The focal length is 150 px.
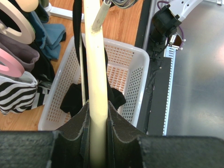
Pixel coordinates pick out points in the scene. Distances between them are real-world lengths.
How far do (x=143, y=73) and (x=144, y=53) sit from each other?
6.8 centimetres

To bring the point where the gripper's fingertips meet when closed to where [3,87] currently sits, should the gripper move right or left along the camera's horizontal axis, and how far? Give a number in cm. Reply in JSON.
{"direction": "left", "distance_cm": 17.7}

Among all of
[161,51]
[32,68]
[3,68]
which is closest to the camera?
[3,68]

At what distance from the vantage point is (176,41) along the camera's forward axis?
64.7 centimetres

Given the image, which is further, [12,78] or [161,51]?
[161,51]

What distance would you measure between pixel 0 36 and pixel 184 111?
0.587m

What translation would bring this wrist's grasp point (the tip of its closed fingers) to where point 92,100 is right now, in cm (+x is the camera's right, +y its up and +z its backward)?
(-0.1, 1.0, 4.6)

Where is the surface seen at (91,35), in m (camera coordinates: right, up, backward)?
(-0.014, 0.034, -0.106)

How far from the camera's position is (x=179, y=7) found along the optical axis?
487 mm

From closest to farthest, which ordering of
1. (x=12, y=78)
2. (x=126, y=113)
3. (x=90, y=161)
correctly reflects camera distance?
(x=90, y=161)
(x=12, y=78)
(x=126, y=113)

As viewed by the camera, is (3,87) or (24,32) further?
(3,87)

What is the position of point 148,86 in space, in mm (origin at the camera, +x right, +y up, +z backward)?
(136, -10, -580)

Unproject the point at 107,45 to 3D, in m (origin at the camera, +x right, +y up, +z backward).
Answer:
(-0.016, 0.129, -0.508)

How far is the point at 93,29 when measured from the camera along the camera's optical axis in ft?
0.350

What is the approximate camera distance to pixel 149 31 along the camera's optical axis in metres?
0.650

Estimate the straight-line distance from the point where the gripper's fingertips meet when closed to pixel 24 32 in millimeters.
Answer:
141

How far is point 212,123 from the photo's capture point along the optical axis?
0.569 meters

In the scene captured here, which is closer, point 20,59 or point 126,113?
point 20,59

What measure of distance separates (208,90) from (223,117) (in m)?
0.109

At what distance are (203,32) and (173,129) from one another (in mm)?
435

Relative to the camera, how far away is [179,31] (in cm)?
66.3

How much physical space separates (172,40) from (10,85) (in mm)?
608

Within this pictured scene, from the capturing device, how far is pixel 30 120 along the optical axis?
502mm

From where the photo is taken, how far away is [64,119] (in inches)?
20.19

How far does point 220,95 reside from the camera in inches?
23.71

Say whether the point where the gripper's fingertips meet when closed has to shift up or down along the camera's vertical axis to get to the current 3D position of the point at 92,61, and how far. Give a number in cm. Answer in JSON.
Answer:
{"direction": "up", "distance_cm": 3.6}

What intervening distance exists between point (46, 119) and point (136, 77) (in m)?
0.317
